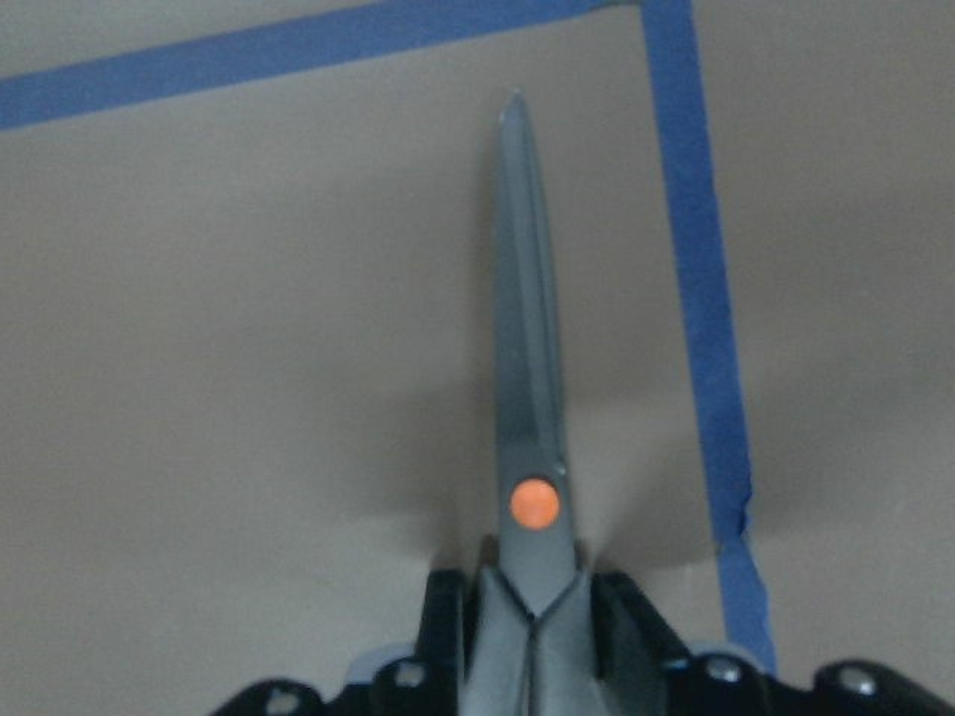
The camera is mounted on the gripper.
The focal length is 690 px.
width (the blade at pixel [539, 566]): 13 millimeters
